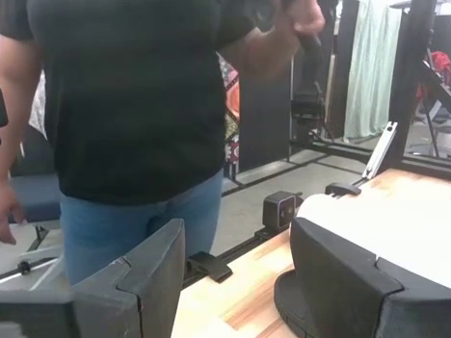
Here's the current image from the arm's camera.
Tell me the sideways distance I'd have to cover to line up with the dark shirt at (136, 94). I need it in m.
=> Approximately 0.127 m left.
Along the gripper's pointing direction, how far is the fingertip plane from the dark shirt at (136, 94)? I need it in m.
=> 0.405 m.
